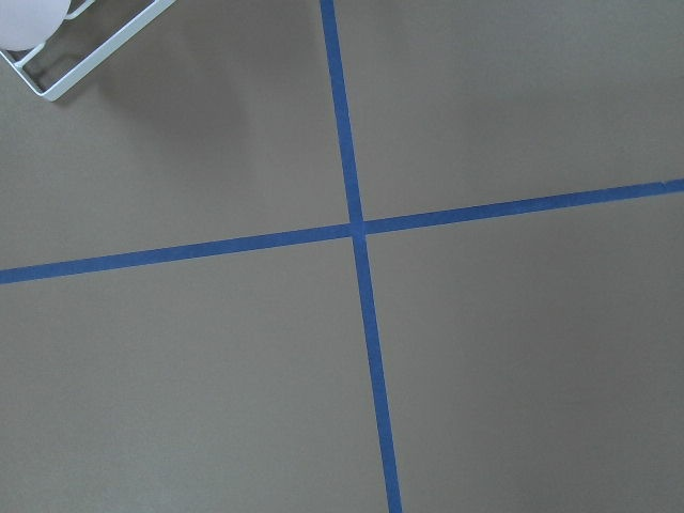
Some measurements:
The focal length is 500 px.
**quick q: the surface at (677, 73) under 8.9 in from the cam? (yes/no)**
no

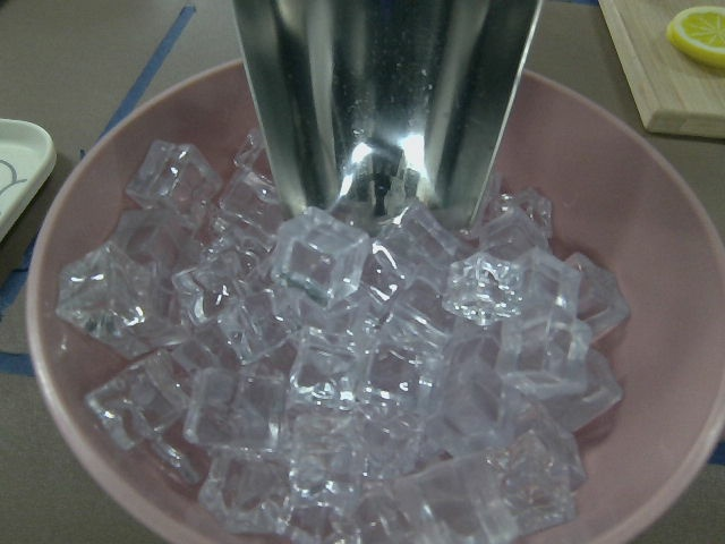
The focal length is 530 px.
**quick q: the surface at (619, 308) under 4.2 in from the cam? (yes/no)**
no

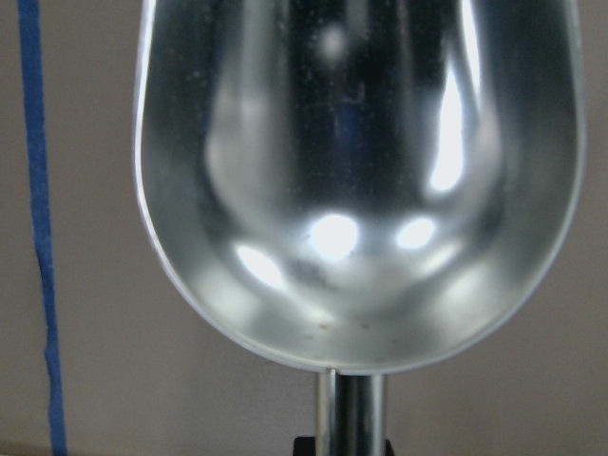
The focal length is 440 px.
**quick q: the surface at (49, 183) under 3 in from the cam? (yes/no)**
no

